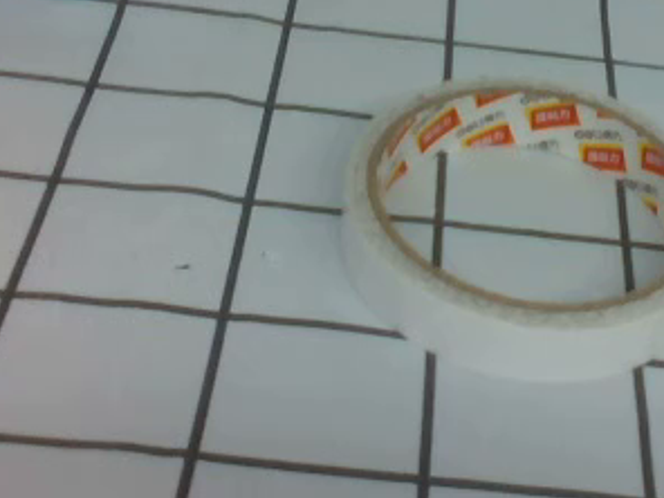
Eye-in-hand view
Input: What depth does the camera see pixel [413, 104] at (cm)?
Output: 35.9 cm
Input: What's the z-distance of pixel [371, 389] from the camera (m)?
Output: 0.310 m
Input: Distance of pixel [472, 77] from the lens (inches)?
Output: 15.7 in
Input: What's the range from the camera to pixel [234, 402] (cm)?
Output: 30.5 cm
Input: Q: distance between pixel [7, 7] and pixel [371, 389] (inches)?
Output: 6.8 in
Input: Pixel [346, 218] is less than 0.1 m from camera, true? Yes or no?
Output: no
